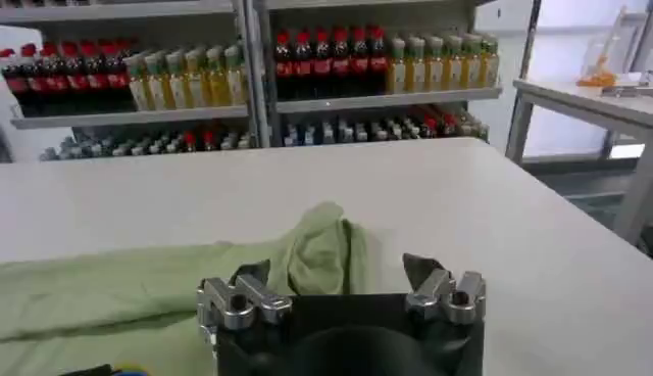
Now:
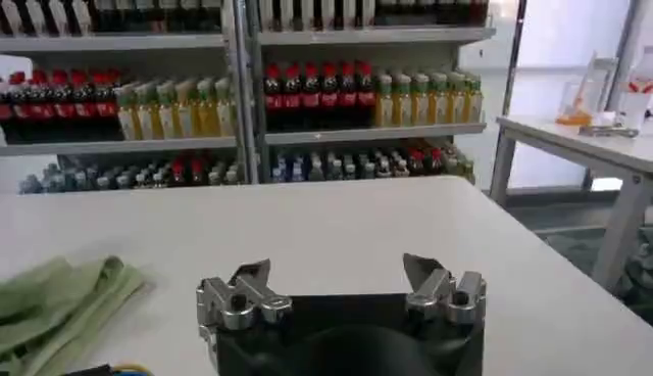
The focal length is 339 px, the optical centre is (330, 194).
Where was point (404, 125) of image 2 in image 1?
[418, 90]
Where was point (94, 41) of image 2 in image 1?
[101, 9]
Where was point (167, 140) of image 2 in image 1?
[179, 110]
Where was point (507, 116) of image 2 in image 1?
[525, 80]
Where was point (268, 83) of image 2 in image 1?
[278, 50]
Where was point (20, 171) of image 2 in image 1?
[38, 144]
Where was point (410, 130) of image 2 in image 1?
[424, 96]
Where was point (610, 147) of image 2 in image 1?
[635, 108]
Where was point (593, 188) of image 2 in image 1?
[611, 156]
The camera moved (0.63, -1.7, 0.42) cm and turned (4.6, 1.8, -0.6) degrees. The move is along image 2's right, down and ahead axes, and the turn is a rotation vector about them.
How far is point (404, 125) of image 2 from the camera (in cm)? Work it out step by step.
Match in image 1: (418, 90)
Lens distortion: small
Corrected for the turn = (418, 90) rotated by (-4.6, -1.8, 0.6) degrees = (406, 121)
Shift in y = 121 − 125 = -4 px, too small to triangulate
Depth ≈ 135.1 cm
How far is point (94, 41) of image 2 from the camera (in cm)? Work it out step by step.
Match in image 1: (101, 9)
Lens distortion: small
Corrected for the turn = (101, 9) rotated by (-4.6, -1.8, 0.6) degrees = (97, 37)
Shift in y = 37 − 41 = -4 px, too small to triangulate
Depth ≈ 115.2 cm
